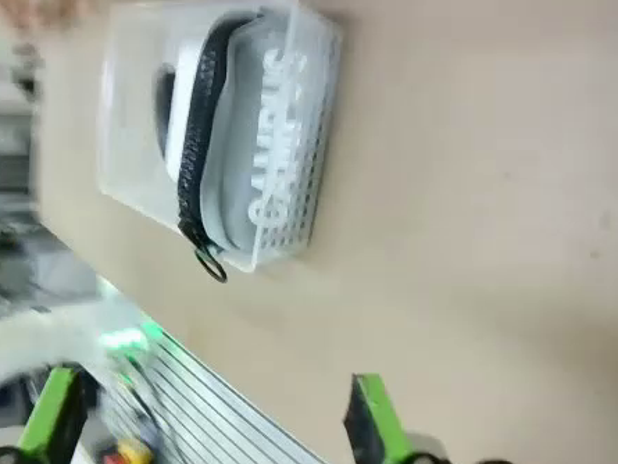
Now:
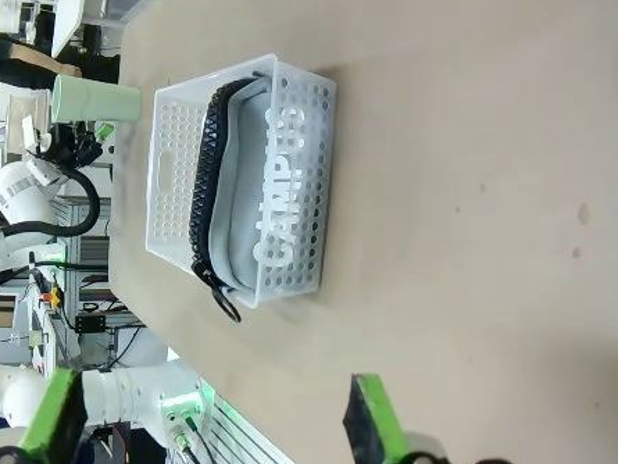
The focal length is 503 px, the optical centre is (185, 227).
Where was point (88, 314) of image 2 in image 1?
[5, 239]
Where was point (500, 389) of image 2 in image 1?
[509, 369]
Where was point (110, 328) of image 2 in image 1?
[30, 253]
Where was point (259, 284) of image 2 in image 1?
[256, 248]
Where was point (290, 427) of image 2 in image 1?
[268, 385]
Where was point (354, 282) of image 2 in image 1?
[352, 246]
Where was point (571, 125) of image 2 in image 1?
[609, 130]
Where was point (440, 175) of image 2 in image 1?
[463, 151]
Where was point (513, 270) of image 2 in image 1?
[533, 258]
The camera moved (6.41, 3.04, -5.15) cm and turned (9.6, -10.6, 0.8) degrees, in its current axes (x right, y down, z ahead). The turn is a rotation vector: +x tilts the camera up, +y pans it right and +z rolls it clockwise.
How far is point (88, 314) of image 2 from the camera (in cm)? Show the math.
In image 1: (5, 239)
Lens distortion: too large to triangulate
Estimated depth ~ 232.2 cm
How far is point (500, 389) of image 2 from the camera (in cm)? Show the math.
In image 1: (509, 369)
Lens distortion: too large to triangulate
Estimated depth ~ 26.8 cm
